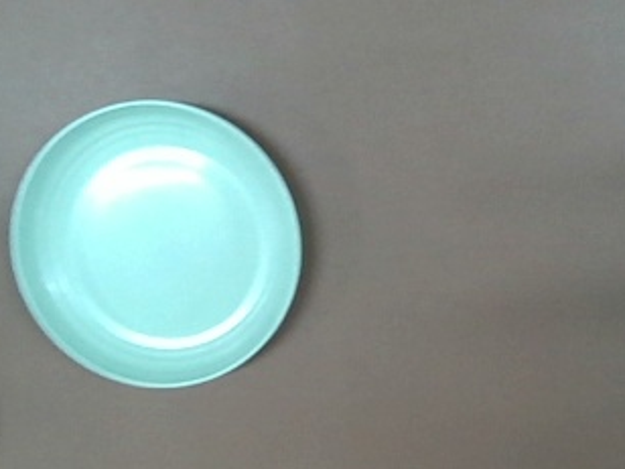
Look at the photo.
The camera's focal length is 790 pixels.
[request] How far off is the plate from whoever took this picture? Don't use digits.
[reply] fifty-six centimetres
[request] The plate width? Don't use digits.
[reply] twenty centimetres
